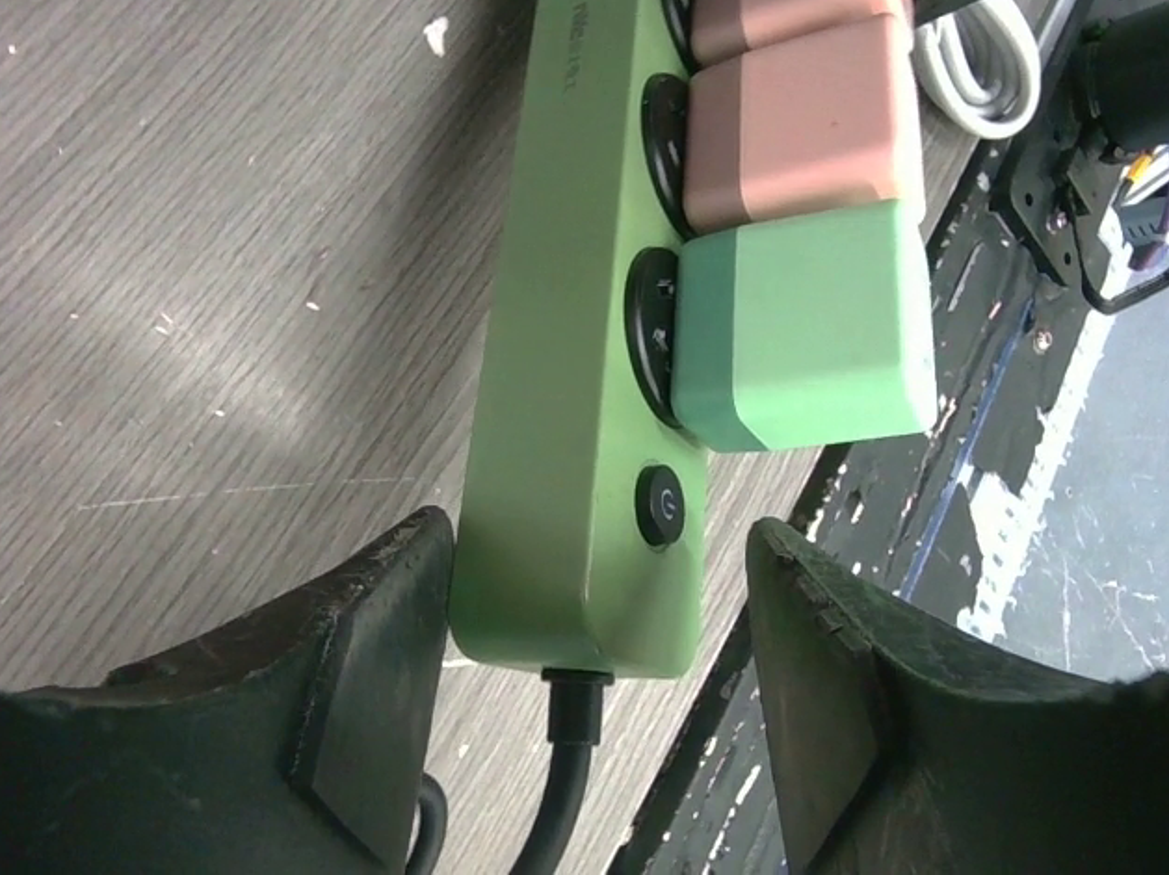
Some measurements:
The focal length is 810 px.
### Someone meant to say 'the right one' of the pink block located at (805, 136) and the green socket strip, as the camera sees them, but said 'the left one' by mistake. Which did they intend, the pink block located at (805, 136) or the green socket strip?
the pink block

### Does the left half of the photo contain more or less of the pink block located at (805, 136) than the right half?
less

